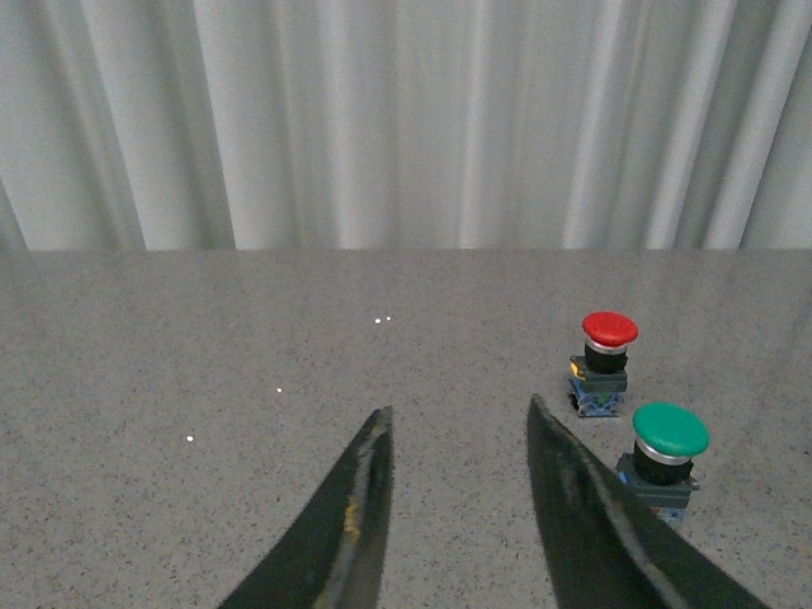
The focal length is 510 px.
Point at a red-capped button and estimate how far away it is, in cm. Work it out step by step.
Pixel: (610, 329)
Endpoints: (584, 329), (637, 329)
Span in the image = 637 - 584 = 53 px
Actual span ≈ 3.7 cm
Distance from the camera = focal length × actual span / span in the image = 510 × 3.7 / 53 = 35.6 cm
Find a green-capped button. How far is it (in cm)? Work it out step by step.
Pixel: (669, 428)
Endpoints: (635, 429), (706, 429)
Span in the image = 706 - 635 = 71 px
Actual span ≈ 3.7 cm
Distance from the camera = focal length × actual span / span in the image = 510 × 3.7 / 71 = 26.6 cm
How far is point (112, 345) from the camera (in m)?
0.478
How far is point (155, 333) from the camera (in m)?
0.498
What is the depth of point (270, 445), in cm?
36.2
